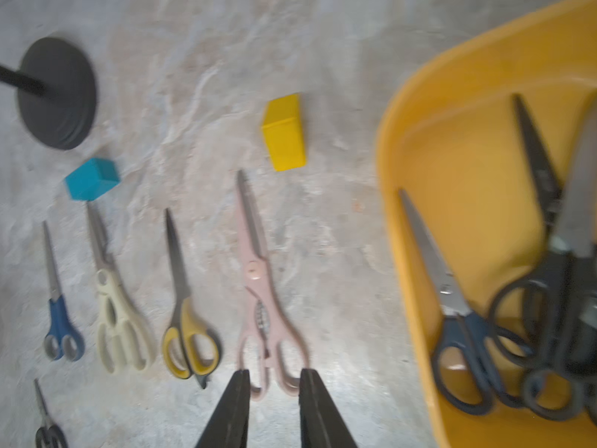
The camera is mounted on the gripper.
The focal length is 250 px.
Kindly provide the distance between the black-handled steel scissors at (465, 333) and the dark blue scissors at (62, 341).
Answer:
462 millimeters
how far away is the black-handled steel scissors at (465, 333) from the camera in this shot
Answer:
188 millimeters
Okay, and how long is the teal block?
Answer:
58 millimeters
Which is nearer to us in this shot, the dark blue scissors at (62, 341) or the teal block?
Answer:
the teal block
